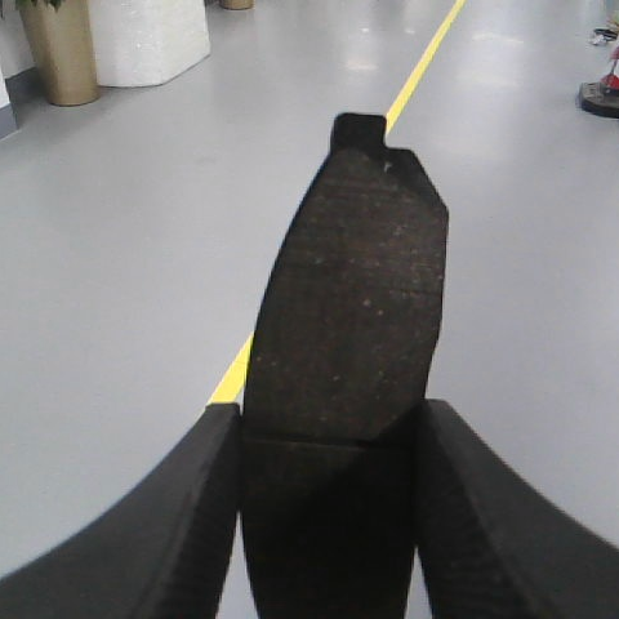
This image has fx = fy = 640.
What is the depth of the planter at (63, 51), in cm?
272.3
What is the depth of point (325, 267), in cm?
12.3
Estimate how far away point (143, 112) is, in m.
2.95
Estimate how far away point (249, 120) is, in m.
2.90
